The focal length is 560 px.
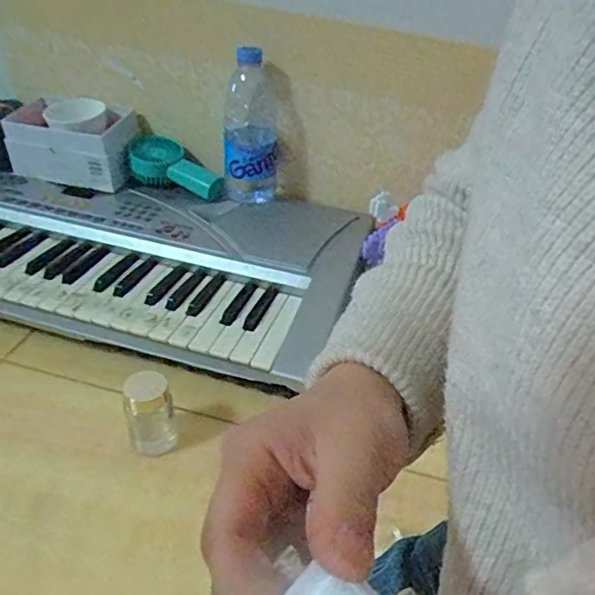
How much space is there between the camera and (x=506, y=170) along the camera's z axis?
20.8 centimetres

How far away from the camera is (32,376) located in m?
0.61

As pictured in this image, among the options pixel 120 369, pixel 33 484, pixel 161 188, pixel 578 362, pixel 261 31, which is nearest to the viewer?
pixel 578 362

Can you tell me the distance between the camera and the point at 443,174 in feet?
1.19

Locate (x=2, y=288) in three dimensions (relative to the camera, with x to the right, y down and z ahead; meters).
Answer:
(-0.336, -0.010, 0.638)

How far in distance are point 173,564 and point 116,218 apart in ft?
1.48

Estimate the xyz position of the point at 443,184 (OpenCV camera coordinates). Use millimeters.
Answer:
(93, -71, 355)

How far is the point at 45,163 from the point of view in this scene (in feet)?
2.55

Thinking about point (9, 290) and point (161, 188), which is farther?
point (161, 188)

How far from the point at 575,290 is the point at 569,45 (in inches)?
3.45

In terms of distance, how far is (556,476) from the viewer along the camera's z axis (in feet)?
0.53

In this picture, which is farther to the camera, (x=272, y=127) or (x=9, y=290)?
(x=272, y=127)

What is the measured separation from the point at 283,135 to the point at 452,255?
0.50 metres

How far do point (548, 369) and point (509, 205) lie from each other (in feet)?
0.22

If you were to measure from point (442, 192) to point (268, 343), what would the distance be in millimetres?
293

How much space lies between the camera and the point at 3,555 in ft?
1.51

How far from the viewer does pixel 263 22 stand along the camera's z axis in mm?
699

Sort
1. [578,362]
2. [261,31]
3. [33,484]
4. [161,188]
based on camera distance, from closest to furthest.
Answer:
[578,362], [33,484], [261,31], [161,188]

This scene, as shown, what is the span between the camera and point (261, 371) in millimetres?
567

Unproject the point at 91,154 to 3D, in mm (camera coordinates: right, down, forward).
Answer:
(-277, -193, 755)

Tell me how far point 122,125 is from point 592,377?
30.14 inches

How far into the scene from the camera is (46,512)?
19.57 inches

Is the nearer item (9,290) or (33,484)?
(33,484)
